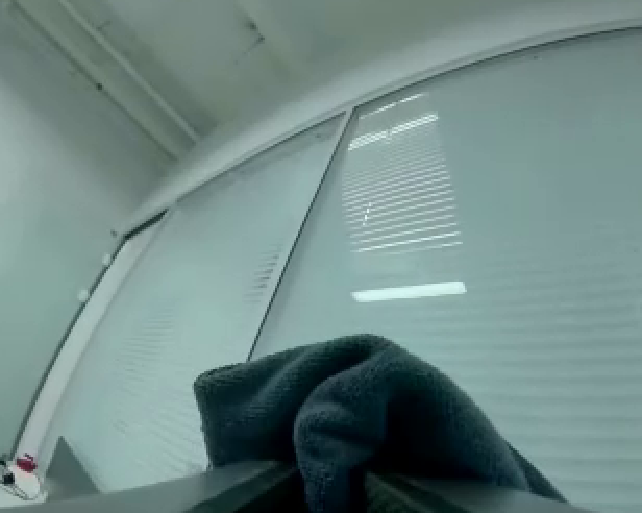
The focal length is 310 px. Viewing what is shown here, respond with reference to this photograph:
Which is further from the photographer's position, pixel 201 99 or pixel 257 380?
pixel 201 99

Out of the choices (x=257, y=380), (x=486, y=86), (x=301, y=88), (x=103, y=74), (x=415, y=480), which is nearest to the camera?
(x=415, y=480)

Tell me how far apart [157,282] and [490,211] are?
1243mm

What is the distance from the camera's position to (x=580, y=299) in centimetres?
33.0

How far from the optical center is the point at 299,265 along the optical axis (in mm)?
718

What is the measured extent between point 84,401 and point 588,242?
1.571 metres

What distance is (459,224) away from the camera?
1.737 feet

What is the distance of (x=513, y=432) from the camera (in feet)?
0.925

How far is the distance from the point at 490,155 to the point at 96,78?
3.589 metres

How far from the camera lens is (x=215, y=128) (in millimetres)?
3016

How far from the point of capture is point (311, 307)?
603 mm

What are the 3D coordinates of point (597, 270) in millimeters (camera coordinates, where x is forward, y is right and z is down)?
(338, 367, 7)

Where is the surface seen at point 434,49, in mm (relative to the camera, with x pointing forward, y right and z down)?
(1123, 442, -839)

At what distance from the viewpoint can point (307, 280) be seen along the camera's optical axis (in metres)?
0.667

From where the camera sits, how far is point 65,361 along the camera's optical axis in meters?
1.623

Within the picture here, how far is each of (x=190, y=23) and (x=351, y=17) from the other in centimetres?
134.9

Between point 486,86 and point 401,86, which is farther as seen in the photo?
point 401,86

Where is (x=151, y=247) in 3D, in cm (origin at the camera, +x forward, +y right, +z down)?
(166.2, -95.4, -7.0)

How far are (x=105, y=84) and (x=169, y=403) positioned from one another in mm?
3344

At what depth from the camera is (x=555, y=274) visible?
372mm

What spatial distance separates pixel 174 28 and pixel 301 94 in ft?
5.433

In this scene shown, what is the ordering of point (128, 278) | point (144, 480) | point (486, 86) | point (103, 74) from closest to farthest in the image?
point (144, 480), point (486, 86), point (128, 278), point (103, 74)

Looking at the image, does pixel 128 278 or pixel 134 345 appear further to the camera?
pixel 128 278
